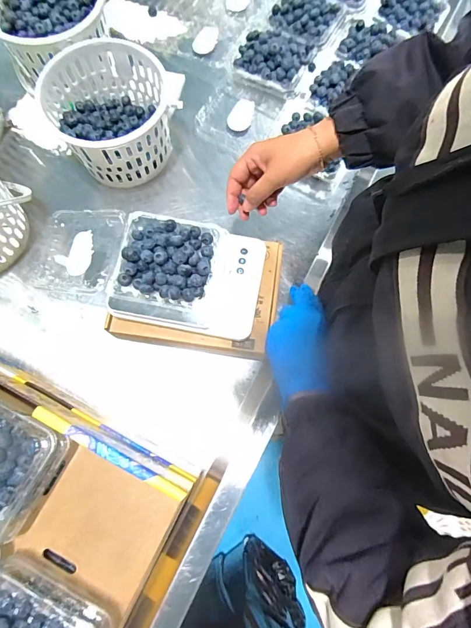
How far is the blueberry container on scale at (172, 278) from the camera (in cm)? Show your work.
Opposite edges: (173, 218), (153, 323)
Actual span ≈ 13.2 cm
Apparent span = sqrt((173 - 153)^2 + (323 - 218)^2) = 107 px
Focal length ≈ 370 px
Distance from the camera = focal length * actual span / apparent span = 370 * 13.2 / 107 = 45.6 cm
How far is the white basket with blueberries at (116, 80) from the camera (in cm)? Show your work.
Opposite edges: (70, 45), (156, 176)
Actual span ≈ 23.2 cm
Apparent span = sqrt((156 - 70)^2 + (176 - 45)^2) = 157 px
Distance from the camera = focal length * actual span / apparent span = 370 * 23.2 / 157 = 54.7 cm
